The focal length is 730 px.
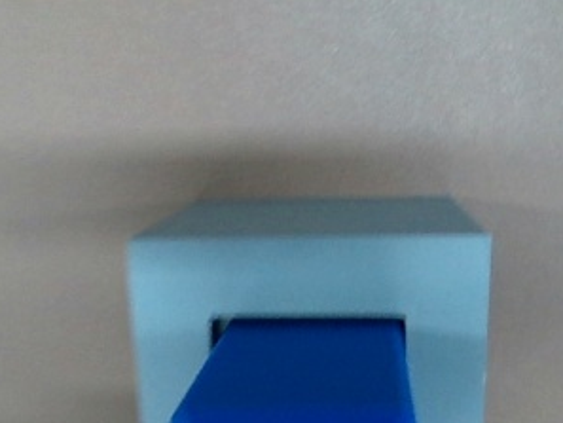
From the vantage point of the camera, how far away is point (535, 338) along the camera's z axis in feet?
0.840

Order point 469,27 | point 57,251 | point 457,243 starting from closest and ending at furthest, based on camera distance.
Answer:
point 457,243, point 469,27, point 57,251

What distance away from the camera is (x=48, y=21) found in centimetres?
25.8

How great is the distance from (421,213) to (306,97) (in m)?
0.062

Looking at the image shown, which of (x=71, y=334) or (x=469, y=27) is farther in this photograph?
(x=71, y=334)

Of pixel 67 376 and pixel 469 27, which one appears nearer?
pixel 469 27

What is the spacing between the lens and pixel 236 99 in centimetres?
25.5

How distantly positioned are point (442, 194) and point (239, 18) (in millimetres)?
90

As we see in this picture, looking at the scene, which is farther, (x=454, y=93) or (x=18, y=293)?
(x=18, y=293)

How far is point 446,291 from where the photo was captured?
0.180m

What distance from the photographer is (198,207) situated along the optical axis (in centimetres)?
24.0

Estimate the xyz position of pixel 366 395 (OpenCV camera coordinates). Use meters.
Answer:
(0.017, 0.036, 0.140)

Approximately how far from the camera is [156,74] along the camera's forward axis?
257 millimetres

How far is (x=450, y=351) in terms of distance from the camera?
0.182 meters

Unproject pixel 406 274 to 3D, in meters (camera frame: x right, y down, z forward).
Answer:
(0.031, 0.016, 0.180)

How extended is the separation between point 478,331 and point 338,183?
9.0 cm

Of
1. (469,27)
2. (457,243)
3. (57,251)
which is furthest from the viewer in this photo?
(57,251)

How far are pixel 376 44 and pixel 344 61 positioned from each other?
0.012 meters

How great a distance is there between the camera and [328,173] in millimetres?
256

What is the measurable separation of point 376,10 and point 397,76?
0.073ft

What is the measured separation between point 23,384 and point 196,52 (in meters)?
0.140

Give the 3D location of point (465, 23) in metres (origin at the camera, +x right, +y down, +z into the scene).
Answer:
(0.060, -0.061, 0.245)

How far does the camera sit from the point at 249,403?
137 millimetres
